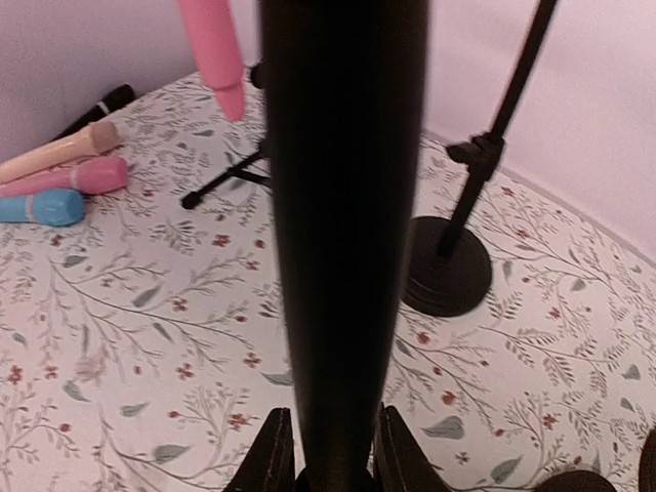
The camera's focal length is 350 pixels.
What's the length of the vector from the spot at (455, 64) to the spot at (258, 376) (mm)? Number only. 458
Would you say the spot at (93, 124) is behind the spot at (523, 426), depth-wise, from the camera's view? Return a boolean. true
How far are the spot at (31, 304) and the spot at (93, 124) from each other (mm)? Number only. 264
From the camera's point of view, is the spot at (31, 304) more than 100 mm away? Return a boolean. true
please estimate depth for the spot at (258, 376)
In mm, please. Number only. 249
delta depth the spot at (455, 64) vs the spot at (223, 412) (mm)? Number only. 198
